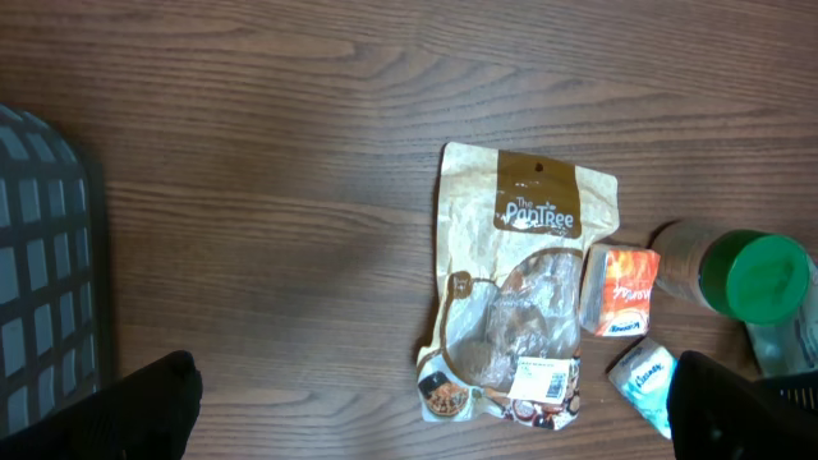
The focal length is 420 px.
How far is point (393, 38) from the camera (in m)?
0.318
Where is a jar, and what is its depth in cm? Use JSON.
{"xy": [736, 270], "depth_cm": 28.6}
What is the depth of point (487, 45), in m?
0.327
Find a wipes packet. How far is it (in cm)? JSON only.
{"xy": [640, 376], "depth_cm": 35.6}
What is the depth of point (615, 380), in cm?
37.1
